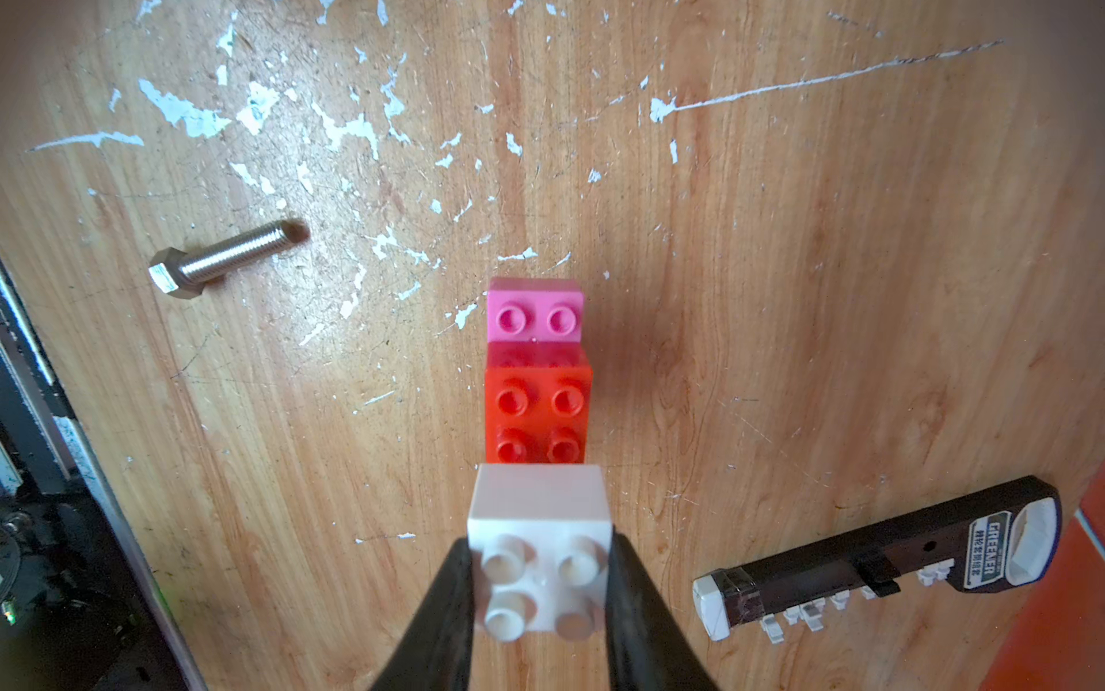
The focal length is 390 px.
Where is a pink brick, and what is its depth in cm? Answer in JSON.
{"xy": [535, 308], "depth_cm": 12.7}
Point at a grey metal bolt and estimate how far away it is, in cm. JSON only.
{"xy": [182, 272], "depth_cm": 19.3}
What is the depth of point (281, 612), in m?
0.295
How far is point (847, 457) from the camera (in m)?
0.280
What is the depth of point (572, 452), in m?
0.119
